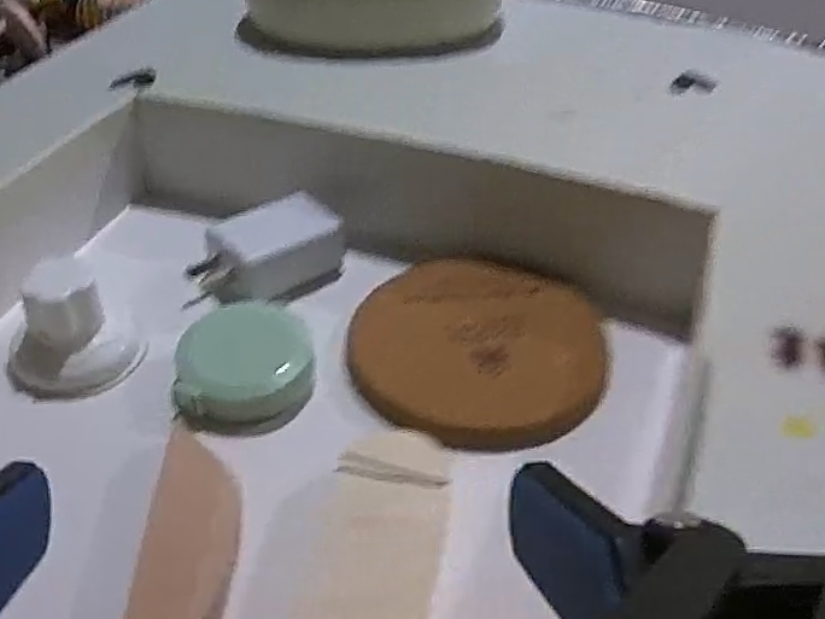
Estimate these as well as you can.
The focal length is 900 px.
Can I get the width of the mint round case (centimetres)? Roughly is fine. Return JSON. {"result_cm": 5}
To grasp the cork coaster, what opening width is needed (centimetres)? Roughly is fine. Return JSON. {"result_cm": 10}
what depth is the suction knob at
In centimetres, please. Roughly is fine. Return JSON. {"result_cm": 32}
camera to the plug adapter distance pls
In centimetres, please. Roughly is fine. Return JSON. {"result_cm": 36}
